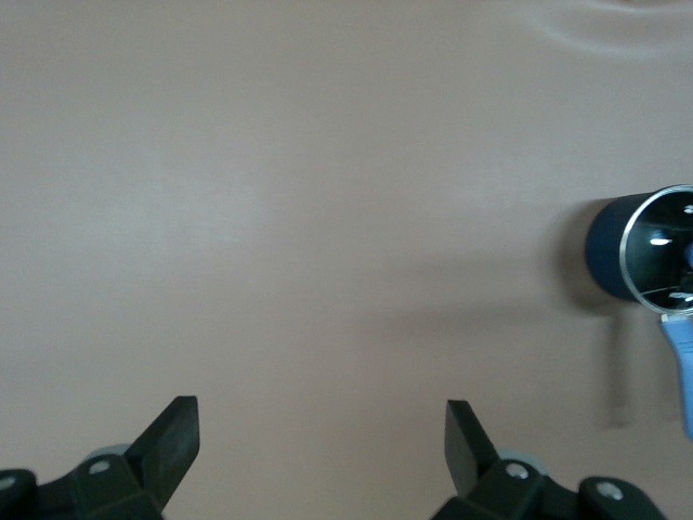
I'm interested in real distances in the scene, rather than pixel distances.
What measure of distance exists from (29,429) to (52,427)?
0.031 m

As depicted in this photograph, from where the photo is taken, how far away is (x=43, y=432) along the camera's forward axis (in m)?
0.592

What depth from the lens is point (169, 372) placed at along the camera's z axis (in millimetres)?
598

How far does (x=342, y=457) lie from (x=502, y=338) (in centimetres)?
29.8

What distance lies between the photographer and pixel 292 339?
1.989ft

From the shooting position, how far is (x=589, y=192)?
621 millimetres

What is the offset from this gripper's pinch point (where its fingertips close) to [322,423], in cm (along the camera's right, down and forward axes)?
(-3.1, 17.1, 45.3)

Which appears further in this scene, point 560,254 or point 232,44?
point 560,254

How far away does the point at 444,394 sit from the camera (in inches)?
24.66

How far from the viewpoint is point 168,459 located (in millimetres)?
125

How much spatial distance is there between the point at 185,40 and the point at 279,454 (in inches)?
23.67

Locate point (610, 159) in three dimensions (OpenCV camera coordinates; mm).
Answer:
(388, -156, 620)

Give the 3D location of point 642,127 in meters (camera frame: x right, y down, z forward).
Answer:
(0.437, -0.205, 0.620)

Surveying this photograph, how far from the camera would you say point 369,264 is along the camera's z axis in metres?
0.606

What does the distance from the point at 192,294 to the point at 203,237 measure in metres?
0.081

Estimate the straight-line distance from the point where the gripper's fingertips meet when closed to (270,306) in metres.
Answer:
0.449

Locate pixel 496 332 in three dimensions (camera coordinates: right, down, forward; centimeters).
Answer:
(21.9, 10.1, 62.6)

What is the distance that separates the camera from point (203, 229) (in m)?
0.588

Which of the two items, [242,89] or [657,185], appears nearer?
[242,89]

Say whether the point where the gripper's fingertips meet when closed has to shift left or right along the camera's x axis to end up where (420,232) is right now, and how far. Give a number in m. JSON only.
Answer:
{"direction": "right", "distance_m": 0.113}

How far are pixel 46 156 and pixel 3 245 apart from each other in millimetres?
136

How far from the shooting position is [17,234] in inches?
22.52

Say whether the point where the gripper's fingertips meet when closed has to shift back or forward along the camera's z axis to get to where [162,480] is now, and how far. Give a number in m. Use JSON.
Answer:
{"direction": "back", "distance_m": 0.040}

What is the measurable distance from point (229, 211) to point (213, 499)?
423 millimetres
